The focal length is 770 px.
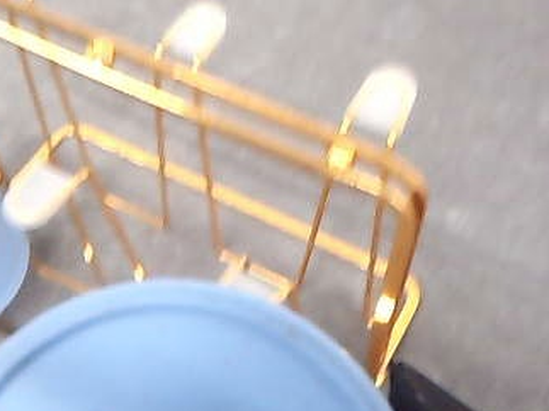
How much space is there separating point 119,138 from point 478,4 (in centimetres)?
24.6

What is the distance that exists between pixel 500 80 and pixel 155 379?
427mm

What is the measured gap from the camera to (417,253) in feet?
1.355

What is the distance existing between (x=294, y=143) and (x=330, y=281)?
0.092 metres

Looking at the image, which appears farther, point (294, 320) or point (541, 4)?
point (541, 4)

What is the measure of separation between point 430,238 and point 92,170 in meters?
0.194

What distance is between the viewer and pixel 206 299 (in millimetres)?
93

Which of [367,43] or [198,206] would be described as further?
[367,43]

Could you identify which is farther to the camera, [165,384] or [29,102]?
[29,102]

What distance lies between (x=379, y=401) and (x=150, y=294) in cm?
3.0

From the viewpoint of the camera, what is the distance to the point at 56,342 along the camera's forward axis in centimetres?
9.1

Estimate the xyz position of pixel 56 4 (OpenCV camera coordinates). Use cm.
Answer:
(-15.1, -14.0, 52.3)

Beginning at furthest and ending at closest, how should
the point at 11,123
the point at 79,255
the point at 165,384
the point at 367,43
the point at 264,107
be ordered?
the point at 367,43 > the point at 11,123 > the point at 79,255 > the point at 264,107 > the point at 165,384

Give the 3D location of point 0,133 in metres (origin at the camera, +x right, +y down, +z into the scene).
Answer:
(-0.169, -0.045, 0.461)

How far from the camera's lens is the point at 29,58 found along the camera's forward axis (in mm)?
495

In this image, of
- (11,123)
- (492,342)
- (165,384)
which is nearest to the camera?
(165,384)

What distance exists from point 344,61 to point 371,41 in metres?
0.024

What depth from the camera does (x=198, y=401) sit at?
0.088m

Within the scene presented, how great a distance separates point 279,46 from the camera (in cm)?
49.8

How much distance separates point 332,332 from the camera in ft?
1.275

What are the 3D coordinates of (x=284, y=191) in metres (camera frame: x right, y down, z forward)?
(0.006, -0.008, 0.437)

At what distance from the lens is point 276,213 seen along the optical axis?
0.428 m

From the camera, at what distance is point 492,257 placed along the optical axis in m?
0.412
